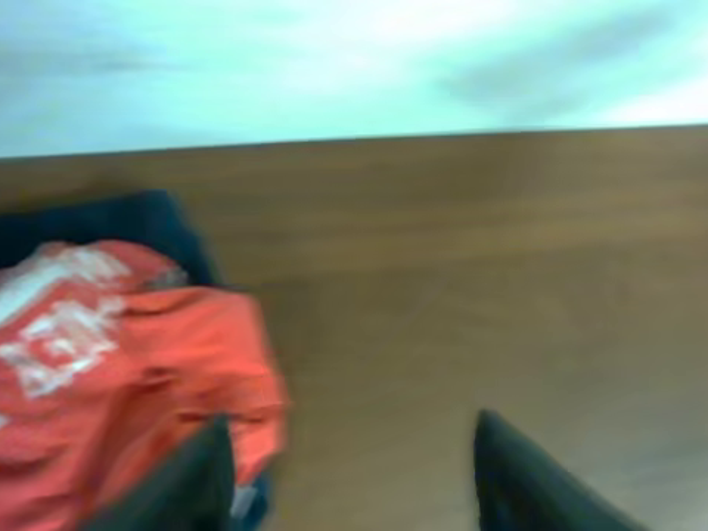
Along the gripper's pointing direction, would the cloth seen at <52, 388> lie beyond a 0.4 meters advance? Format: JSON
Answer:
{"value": false}
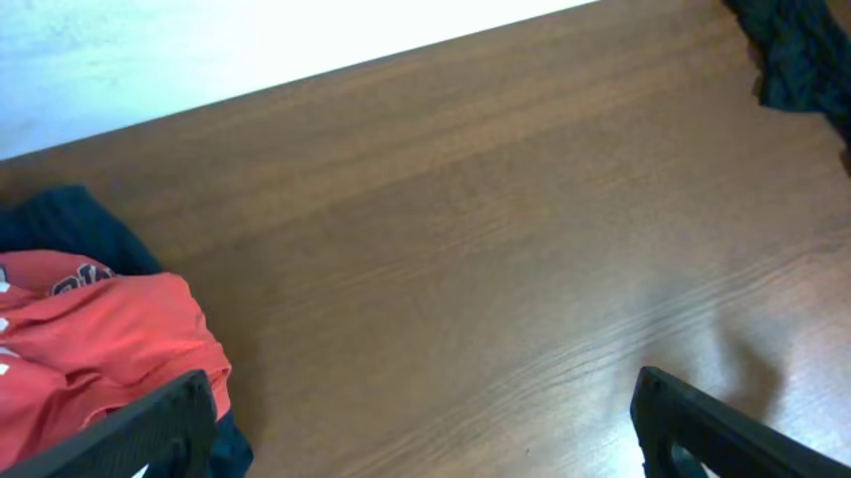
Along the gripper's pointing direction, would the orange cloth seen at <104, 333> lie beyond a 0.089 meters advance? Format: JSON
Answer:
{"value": true}
